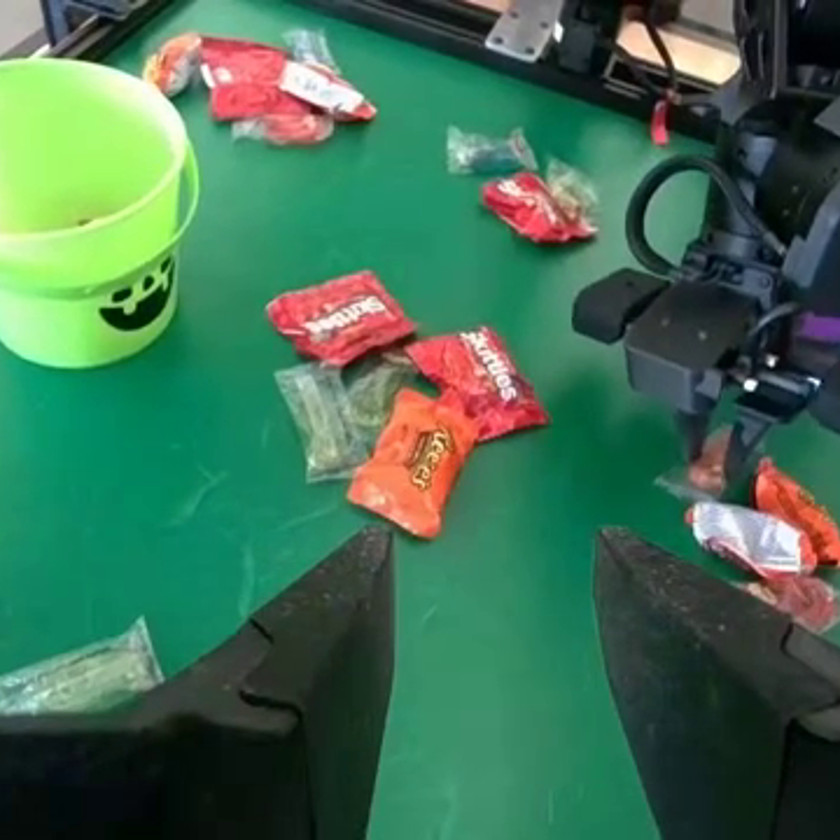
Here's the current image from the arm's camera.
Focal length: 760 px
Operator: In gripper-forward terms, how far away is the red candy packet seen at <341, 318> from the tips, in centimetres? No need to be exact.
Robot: Roughly 38 centimetres ahead of the tips.
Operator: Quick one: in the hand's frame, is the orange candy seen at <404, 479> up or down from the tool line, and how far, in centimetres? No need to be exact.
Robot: Move the gripper 11 centimetres down.
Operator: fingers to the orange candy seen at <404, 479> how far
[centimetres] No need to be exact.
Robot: 31 centimetres.
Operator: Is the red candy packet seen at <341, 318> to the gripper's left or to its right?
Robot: Left, I think.
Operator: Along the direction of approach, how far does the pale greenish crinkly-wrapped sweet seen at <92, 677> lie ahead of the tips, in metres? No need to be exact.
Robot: That'd be 0.19 metres.
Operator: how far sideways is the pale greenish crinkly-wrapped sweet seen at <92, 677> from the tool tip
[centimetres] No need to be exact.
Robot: About 17 centimetres left, I think.
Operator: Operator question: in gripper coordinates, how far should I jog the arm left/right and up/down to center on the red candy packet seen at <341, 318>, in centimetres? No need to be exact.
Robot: Shift 7 centimetres left and 4 centimetres down.
